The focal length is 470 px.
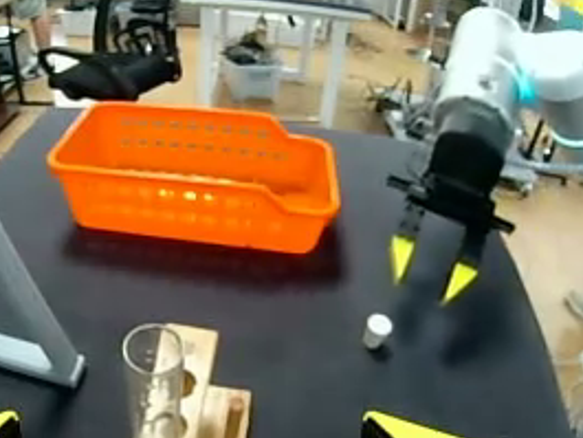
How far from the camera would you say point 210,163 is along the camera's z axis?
1.867ft

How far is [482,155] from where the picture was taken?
39.0 cm

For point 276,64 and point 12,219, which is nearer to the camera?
point 12,219

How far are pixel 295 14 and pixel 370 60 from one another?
212.1 cm

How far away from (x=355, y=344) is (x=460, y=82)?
0.291m

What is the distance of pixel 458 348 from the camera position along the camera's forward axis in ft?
1.416

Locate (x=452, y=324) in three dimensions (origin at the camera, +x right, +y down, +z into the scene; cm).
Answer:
(16.9, 10.4, 45.6)

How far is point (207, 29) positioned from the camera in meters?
1.675

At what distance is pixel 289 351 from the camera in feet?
1.310

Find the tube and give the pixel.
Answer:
[159, 392]

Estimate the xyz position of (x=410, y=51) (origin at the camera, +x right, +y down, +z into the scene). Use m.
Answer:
(1.132, -1.504, 3.990)

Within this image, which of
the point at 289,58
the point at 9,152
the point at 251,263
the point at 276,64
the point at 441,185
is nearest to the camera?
the point at 441,185

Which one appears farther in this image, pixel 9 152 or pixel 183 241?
pixel 9 152

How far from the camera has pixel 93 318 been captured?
1.267 ft

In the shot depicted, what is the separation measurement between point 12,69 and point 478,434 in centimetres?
280.8

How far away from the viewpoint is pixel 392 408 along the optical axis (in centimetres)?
36.9

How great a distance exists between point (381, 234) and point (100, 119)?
1.196 feet

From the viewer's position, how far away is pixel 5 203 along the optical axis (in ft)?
1.596
